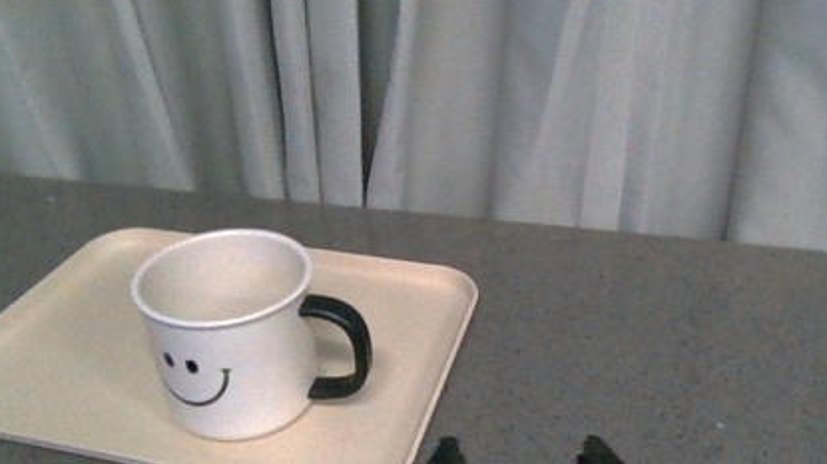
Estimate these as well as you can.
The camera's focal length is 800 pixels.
The breadth of the mug at (250, 387) is about 0.094 metres.
